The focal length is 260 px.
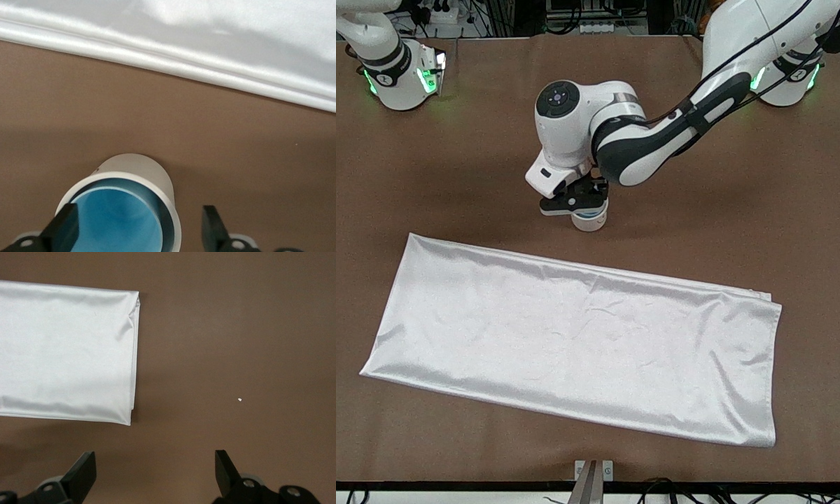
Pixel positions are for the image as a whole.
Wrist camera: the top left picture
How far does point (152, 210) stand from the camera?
0.17 m

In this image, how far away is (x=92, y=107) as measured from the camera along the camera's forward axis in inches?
10.05

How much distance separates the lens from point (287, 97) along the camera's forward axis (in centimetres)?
24.8

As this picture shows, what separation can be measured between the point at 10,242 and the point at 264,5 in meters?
0.36

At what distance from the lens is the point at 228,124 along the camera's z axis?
25.6 centimetres

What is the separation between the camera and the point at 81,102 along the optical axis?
0.836 ft

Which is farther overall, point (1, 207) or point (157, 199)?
point (1, 207)

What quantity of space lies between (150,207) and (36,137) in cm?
15.8

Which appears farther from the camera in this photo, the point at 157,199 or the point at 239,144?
the point at 239,144

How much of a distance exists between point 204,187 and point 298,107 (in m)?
0.12

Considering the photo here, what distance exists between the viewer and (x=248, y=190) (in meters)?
0.26

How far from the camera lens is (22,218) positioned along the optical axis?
0.880 feet

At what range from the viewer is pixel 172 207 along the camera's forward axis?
17.8 centimetres

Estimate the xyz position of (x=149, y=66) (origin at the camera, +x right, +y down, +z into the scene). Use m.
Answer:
(-0.019, -0.057, 0.247)

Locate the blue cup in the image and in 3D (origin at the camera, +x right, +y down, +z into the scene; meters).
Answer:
(116,233), at (-0.046, 0.097, 0.229)

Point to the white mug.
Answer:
[149, 172]

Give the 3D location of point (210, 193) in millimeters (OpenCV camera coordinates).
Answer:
(42, 69, 264)

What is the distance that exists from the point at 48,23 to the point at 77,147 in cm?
12.4
